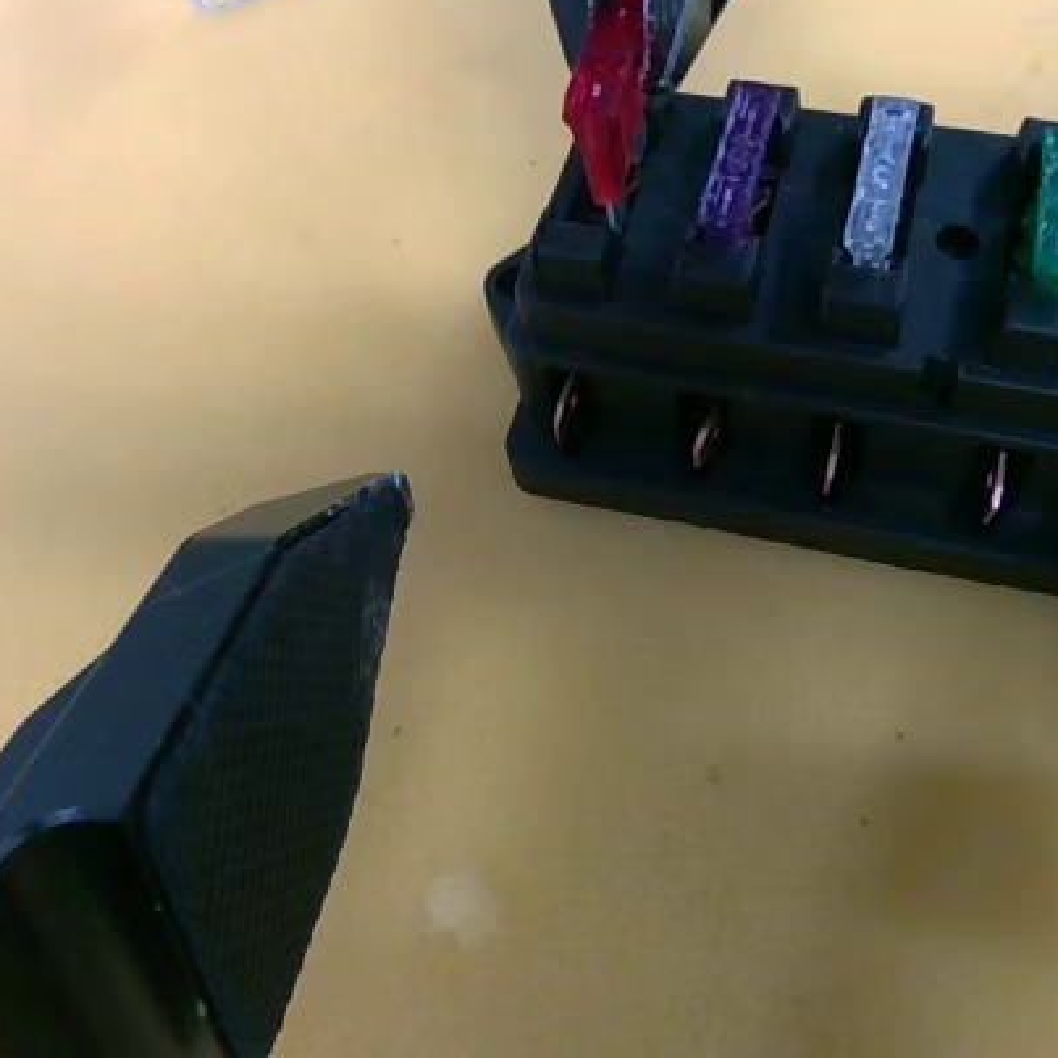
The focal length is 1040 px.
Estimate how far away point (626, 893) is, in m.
0.107
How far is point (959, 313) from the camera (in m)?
0.107
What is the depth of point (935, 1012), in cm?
9.8
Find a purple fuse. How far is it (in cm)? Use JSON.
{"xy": [760, 111], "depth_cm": 11.0}
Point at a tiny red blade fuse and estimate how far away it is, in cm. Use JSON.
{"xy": [607, 80], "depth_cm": 9.5}
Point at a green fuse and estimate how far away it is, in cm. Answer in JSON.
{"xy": [1051, 258], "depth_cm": 10.0}
